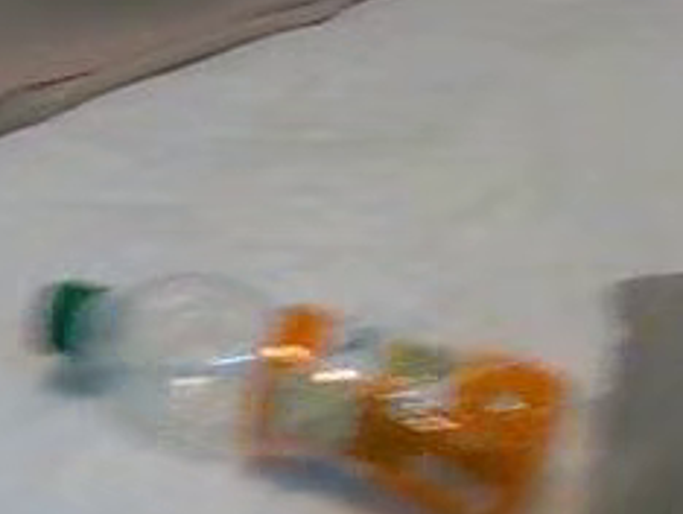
the orange label seen at (x=448, y=430) to the bottle seen at (x=223, y=372) straight line	9.6 centimetres
the orange label size along longest axis	9.2 centimetres
the orange label width across	4.7 centimetres
